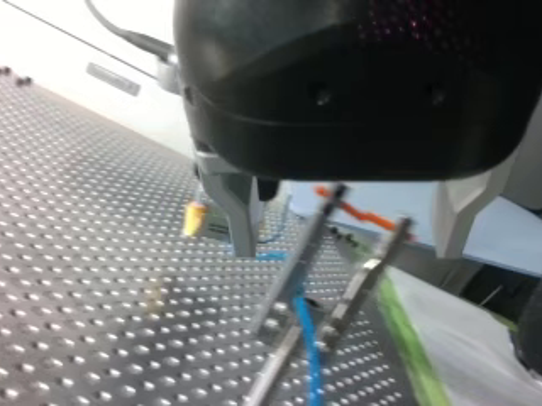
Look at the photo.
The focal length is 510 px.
Does the spot at pixel <534, 200> fall at a range of less than 90 inches from the camera?
yes
Give me the range from the camera to the spot at pixel <288, 241>. Reply in plain English.
As far as I can tell, the spot at pixel <288, 241> is 26 inches from the camera.
From the camera, how far is the spot at pixel <87, 200>? Reply in plain English.
The spot at pixel <87, 200> sits 19 inches from the camera.
